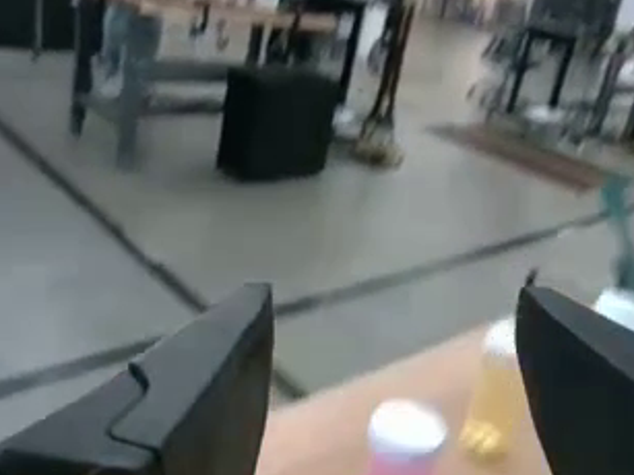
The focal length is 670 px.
Query: Check if the spot at x=290, y=9 is closer to camera than the spot at x=496, y=71.
Result: yes
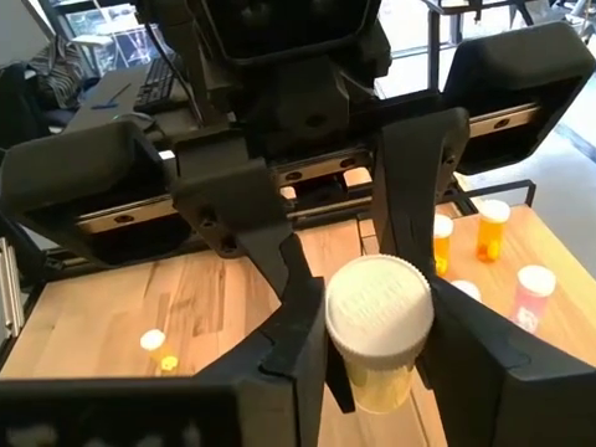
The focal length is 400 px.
Query: Check if the spot at x=574, y=221 is closer to camera than the spot at x=20, y=157.
Result: no
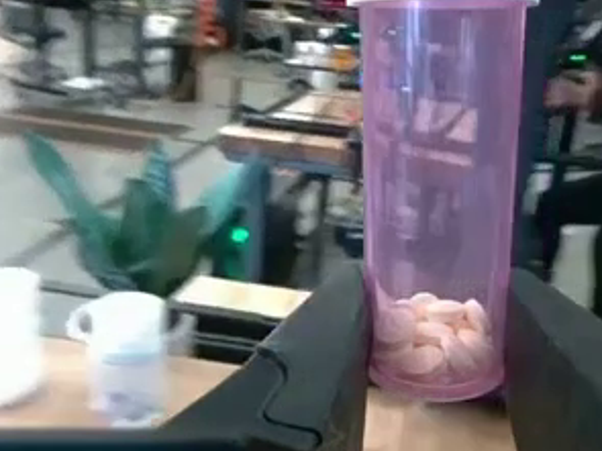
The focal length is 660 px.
Query: Check if the spot at x=160, y=66 is closer to camera than the spot at x=388, y=439.
Result: no
